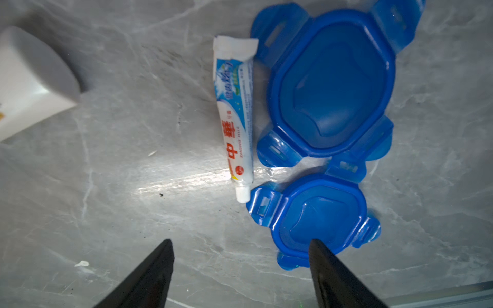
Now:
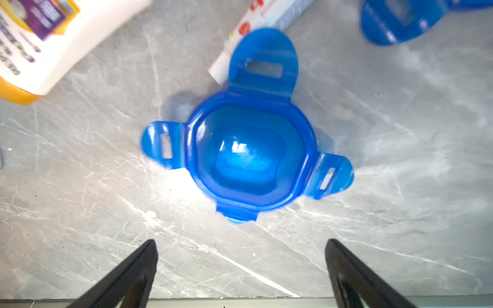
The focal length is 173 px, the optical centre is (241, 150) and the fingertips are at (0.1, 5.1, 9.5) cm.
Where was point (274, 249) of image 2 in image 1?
[205, 284]
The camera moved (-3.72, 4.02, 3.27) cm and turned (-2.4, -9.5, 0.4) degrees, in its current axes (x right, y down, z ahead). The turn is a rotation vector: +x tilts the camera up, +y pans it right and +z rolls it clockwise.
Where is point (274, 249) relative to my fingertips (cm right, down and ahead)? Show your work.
Same point in image 1: (205, 284)
Lens distortion: small
With the camera's turn undone = (205, 284) rotated by (2.4, 9.5, -0.4) degrees = (236, 270)
Shift in x = 236 - 274 = -38 px
Pixels from centre = 236 - 241 = -5 px
Depth = (focal length * move right - pixels from centre * move ahead) / shift = (173 * (-3.72) - (-5) * 3.27) / (-38) = (-643.56 - (-16.35)) / (-38) = -627.21 / (-38) = 16.5 cm
Right of the camera ~ 3.2 cm
Down from the camera ~ 8.8 cm
Offset = (right, down, depth) - fingertips = (3.2, 8.8, 16.5) - (0.1, 5.1, 9.5) = (3.1, 3.7, 7.0) cm
Would closing now pinch that exact spot? no
